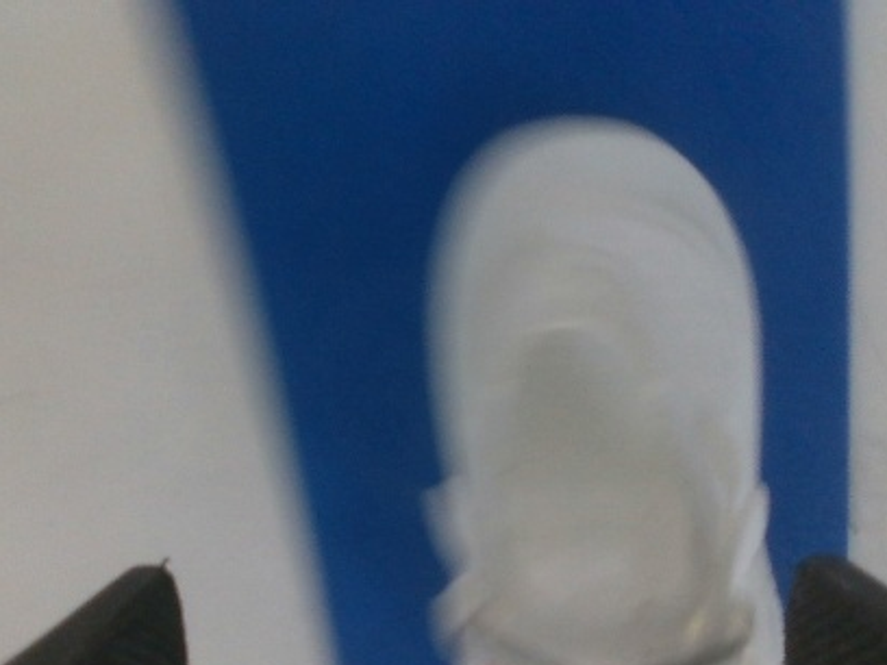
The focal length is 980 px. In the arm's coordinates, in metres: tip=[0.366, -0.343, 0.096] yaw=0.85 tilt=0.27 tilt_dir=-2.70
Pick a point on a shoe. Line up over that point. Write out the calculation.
Shoe: pixel (598, 542)
Going straight down, the gripper lands at: (571, 432)
Offset right in the picture ~ 0.005 m
Offset up in the picture ~ -0.024 m
Picture right, in the arm's axes = (cos(yaw), sin(yaw)) = (cos(0.85), sin(0.85)) = (0.660, 0.751)
Picture up, in the arm's axes = (-sin(yaw), cos(yaw)) = (-0.751, 0.660)
Move = offset right * picture right + offset up * picture up = 0.005 * (0.660, 0.751) + (-0.024) * (-0.751, 0.660) = (0.021, -0.012) m
New position = tip + move = (0.366, -0.343) + (0.021, -0.012) = (0.387, -0.355) m
Length of the move = sqrt(0.021**2 + (-0.012)**2) = 0.024 m
Already lined up (within 0.02 m)? 0.024 >= 0.02, so no
